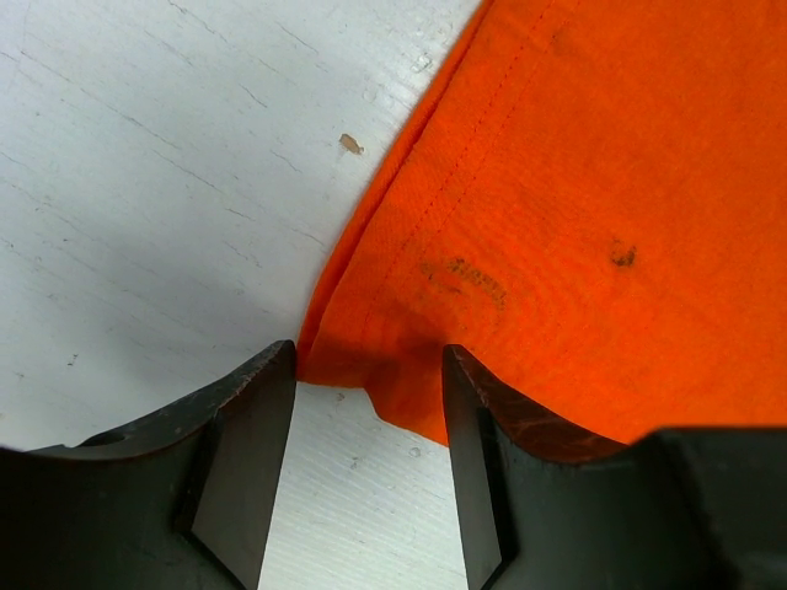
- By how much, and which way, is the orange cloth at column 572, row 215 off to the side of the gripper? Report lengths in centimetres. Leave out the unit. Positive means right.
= +6.2
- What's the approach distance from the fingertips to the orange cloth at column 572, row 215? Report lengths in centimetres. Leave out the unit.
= 3.0
